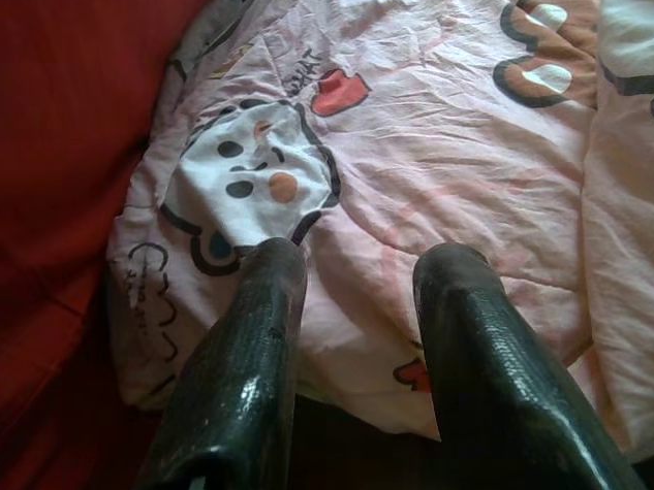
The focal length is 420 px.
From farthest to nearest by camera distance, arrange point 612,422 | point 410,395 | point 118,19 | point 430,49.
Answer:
point 430,49 > point 118,19 > point 410,395 > point 612,422

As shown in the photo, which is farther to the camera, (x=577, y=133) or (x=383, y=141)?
(x=383, y=141)

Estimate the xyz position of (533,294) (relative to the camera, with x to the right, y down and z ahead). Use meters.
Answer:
(0.131, 0.032, 0.263)

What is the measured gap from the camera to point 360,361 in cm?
30.3

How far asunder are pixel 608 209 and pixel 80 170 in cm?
41.2

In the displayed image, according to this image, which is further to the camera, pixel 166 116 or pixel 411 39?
pixel 166 116

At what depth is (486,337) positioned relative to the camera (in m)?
0.06

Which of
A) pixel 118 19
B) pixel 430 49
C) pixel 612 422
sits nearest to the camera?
pixel 612 422

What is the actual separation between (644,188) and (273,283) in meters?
0.25

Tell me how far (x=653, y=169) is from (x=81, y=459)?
0.57 meters

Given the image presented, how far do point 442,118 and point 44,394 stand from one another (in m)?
0.44

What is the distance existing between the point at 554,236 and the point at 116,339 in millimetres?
449

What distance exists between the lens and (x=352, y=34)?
44.9cm

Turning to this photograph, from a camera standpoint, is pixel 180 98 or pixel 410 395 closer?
pixel 410 395

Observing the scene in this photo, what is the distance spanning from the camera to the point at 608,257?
0.24 metres

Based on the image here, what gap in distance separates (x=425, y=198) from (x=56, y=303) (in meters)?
0.34

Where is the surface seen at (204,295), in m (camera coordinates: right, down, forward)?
(-0.104, 0.043, 0.353)

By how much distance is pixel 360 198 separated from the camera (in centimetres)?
33.3

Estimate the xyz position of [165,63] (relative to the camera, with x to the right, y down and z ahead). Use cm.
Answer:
(-21.3, -24.0, 54.8)

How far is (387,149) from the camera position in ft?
1.16

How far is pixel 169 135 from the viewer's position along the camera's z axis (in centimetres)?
47.5

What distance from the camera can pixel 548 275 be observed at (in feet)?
0.86

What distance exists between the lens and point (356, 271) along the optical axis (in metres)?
0.30
